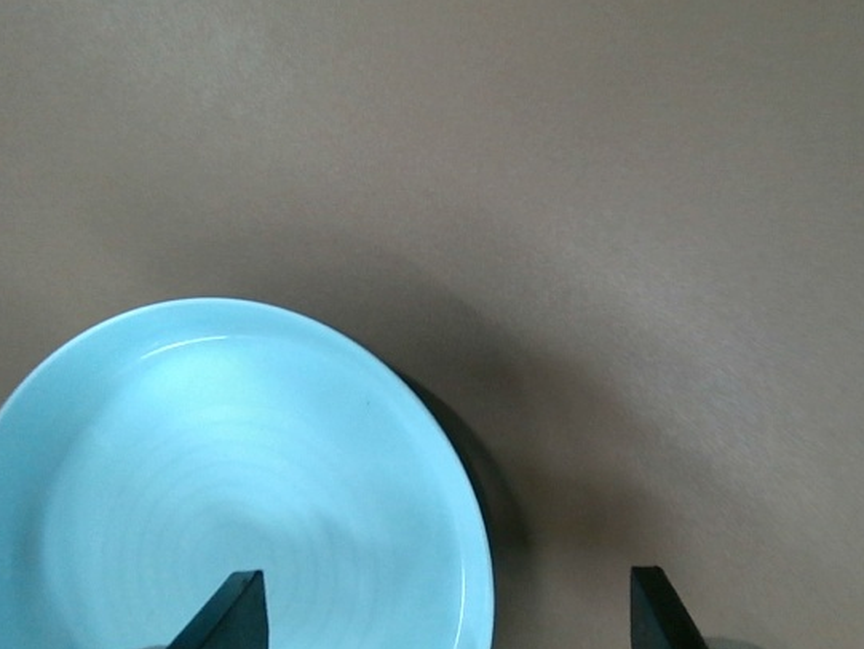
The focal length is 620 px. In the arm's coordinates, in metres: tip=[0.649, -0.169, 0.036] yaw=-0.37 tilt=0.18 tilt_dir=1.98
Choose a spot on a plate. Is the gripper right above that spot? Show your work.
Plate: pixel (203, 438)
Spot straight below the gripper: (467, 544)
Error right in the picture ≈ -0.095 m
Error up in the picture ≈ 0.032 m
Picture right, in the arm's axes = (cos(yaw), sin(yaw)) = (cos(-0.37), sin(-0.37)) = (0.932, -0.362)
Picture up, in the arm's axes = (-sin(yaw), cos(yaw)) = (0.362, 0.932)
Move = error right × picture right + error up × picture up = -0.095 × (0.932, -0.362) + 0.032 × (0.362, 0.932) = (-0.077, 0.064) m
Target = tip + move = (0.649, -0.169) + (-0.077, 0.064) = (0.572, -0.105) m
Length of the move = √((-0.077)² + 0.064²) = 0.100 m
Lined up (within 0.02 m)? 0.100 ≥ 0.02, so no
